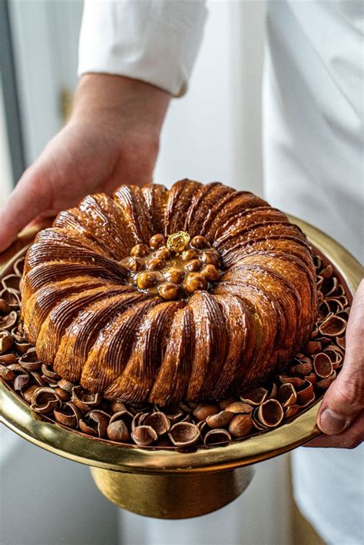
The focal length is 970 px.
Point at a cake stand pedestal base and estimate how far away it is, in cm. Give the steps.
Pixel: (172, 491)
Edges: (101, 491), (247, 485)
Size in pixels = √((247 − 101)² + (491 − 485)²) = 146 px
Physical size ≈ 10.1 cm
Depth = focal length × physical size / size in pixels = 970 × 10.1 / 146 = 67.1 cm
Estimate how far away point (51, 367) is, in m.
0.661
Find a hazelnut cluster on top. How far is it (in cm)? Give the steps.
Pixel: (173, 265)
Edges: (122, 264), (219, 262)
Size in pixels = √((219 − 122)² + (264 − 262)²) = 97 px
Physical size ≈ 6.8 cm
Depth = focal length × physical size / size in pixels = 970 × 6.8 / 97 = 68.0 cm
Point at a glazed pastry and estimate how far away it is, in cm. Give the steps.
Pixel: (169, 292)
Edges: (24, 299), (314, 285)
Size in pixels = √((314 − 24)² + (299 − 285)²) = 290 px
Physical size ≈ 19.6 cm
Depth = focal length × physical size / size in pixels = 970 × 19.6 / 290 = 65.6 cm
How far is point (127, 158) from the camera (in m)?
0.884
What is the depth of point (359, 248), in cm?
90.9
